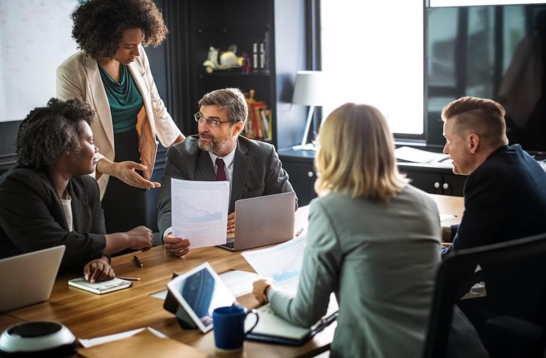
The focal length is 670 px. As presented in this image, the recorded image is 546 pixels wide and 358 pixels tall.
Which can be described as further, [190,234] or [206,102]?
[206,102]

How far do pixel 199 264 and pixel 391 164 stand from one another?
0.91 m

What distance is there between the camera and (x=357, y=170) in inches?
63.0

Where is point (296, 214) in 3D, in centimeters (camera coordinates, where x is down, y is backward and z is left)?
(16, -302, -11)

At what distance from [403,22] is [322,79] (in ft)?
2.32

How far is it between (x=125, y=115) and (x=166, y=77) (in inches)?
68.8

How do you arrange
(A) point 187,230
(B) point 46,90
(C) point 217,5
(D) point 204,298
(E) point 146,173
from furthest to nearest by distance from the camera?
(C) point 217,5, (B) point 46,90, (E) point 146,173, (A) point 187,230, (D) point 204,298

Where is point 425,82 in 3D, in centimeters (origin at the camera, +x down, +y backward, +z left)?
(-66, -456, -104)

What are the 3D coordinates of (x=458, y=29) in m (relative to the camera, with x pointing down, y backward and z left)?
(-0.93, -4.18, -1.15)

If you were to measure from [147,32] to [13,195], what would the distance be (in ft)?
4.45

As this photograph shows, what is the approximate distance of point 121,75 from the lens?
335cm

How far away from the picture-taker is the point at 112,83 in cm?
329

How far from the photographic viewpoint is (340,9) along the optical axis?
5.02m

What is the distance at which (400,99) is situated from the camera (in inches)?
191

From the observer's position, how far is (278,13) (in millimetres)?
4797

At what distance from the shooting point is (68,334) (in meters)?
1.62

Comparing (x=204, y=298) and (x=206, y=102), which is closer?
(x=204, y=298)

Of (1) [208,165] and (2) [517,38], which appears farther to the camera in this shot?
(2) [517,38]

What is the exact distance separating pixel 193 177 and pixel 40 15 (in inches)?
76.2

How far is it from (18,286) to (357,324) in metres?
0.96

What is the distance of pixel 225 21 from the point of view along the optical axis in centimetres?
525

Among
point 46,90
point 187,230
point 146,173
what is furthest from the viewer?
point 46,90

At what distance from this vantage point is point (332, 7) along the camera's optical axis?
5.05 meters
